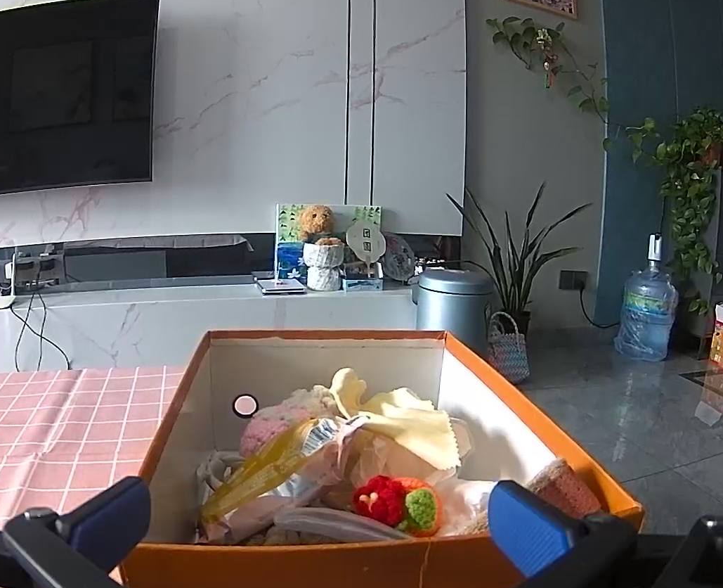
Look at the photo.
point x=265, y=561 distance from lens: 6.3 inches
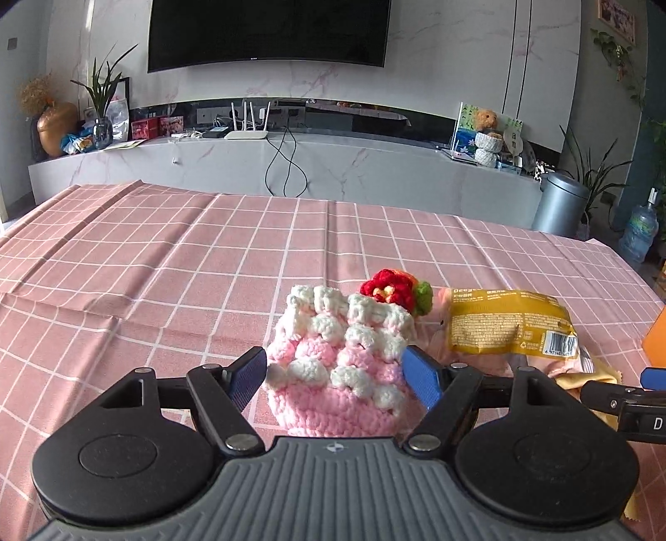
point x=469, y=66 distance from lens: 47.0 inches
